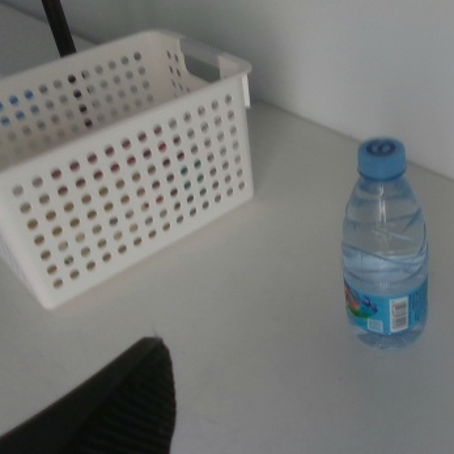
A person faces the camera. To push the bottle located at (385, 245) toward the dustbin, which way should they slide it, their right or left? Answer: right
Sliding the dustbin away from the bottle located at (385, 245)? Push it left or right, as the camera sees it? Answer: left
